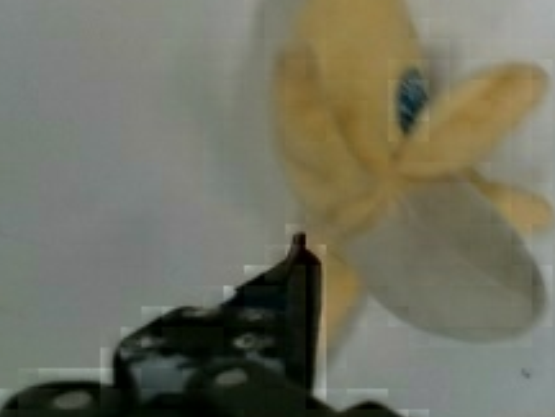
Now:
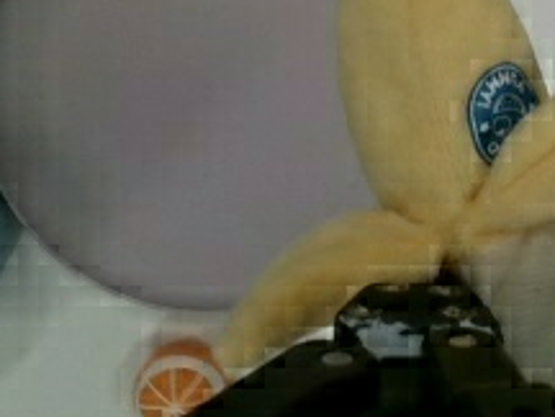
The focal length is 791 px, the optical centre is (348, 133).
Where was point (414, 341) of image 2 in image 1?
on the gripper
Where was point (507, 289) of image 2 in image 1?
moved
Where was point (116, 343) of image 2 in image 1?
out of view
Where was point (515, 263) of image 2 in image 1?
moved
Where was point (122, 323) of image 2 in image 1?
out of view
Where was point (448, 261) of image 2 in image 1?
on the gripper
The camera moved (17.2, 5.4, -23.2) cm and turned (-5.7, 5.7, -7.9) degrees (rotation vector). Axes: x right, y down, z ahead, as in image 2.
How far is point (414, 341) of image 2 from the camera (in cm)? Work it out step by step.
Same point in image 1: it moves with the camera, so can't triangulate
Depth by eye ≈ 11.5 cm
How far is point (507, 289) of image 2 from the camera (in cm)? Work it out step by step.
Same point in image 1: it moved, so can't triangulate
Depth by eye ≈ 14.5 cm
